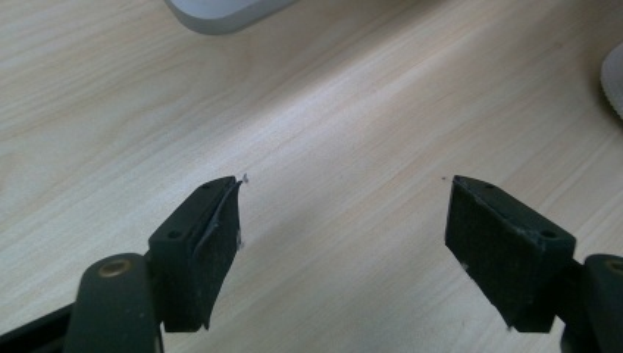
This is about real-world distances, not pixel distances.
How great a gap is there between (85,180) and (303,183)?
0.101 metres

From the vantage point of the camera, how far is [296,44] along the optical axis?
0.590ft

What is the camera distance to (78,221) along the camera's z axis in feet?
0.466

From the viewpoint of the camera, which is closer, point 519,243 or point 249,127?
point 519,243

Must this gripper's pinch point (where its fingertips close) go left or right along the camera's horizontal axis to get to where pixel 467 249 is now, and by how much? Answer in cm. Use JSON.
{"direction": "right", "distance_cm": 3.4}

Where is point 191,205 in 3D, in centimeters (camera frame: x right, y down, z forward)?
(-3.0, 0.7, 8.0)

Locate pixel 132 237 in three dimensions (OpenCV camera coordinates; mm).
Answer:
(-81, 28, 144)

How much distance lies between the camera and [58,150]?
147mm

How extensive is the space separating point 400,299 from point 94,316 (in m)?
0.136

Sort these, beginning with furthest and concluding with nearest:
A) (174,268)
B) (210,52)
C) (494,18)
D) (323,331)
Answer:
(494,18) → (210,52) → (323,331) → (174,268)

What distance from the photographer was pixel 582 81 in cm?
20.4

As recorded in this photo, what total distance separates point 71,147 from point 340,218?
132mm

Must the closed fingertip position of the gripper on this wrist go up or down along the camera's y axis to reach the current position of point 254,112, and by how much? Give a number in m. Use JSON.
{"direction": "up", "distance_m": 0.041}

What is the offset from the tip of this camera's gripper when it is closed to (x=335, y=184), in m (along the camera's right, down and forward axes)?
(0.003, -0.003, 0.051)

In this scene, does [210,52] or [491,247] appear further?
[210,52]

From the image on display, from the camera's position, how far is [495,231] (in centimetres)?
7.8

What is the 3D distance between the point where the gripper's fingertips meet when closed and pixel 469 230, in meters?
0.043

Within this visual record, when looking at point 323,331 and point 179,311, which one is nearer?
point 179,311

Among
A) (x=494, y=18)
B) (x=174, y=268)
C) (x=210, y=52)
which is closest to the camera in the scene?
(x=174, y=268)

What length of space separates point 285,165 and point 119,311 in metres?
0.115

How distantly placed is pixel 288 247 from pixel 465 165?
4.25 inches

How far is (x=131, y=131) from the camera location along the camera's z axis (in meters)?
0.154

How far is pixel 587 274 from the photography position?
63mm

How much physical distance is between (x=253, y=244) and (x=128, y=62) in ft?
0.370

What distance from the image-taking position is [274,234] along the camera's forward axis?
0.155m

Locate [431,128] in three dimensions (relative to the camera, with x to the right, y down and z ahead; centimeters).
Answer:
(6.8, -2.7, 18.0)

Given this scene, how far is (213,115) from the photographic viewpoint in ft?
0.535
